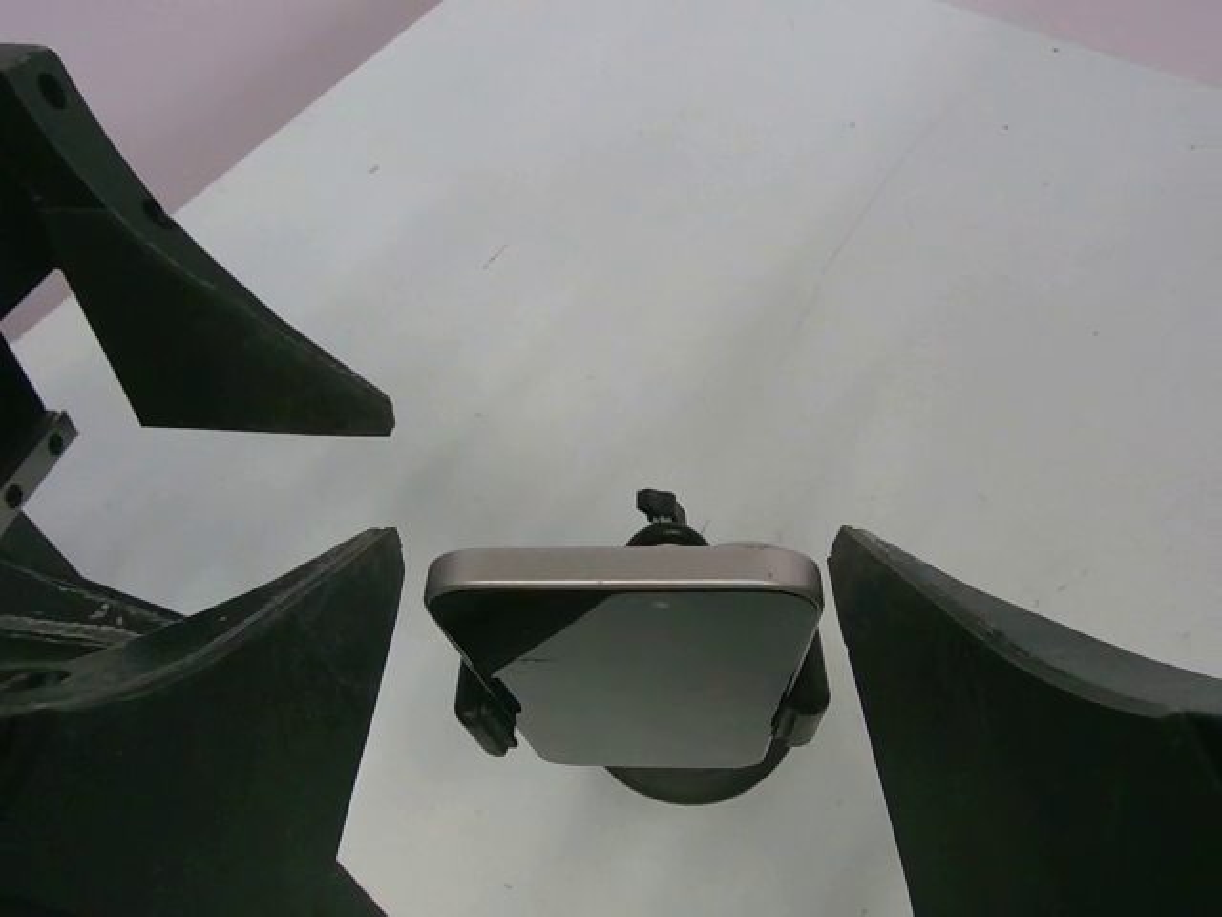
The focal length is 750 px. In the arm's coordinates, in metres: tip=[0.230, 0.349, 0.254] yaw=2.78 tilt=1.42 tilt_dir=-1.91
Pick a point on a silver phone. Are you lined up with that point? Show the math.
Silver phone: pixel (650, 669)
Going straight down, the gripper lands at: (691, 751)
Error right in the image ≈ 0.004 m
Error up in the image ≈ -0.019 m (as if seen from straight overhead; perspective puts the point's pixel above the landing spot)
Image right, in the arm's axes = (cos(yaw), sin(yaw)) = (cos(2.78), sin(2.78)) = (-0.935, 0.354)
Image up, in the arm's axes = (-sin(yaw), cos(yaw)) = (-0.354, -0.935)
Move = error right × image right + error up × image up = 0.004 × (-0.935, 0.354) + (-0.019) × (-0.354, -0.935) = (0.003, 0.019) m
Target = tip + move = (0.230, 0.349) + (0.003, 0.019) = (0.233, 0.368) m
Length of the move = √(0.003² + 0.019²) = 0.019 m
Lined up (within 0.02 m)? 0.019 < 0.02, so yes
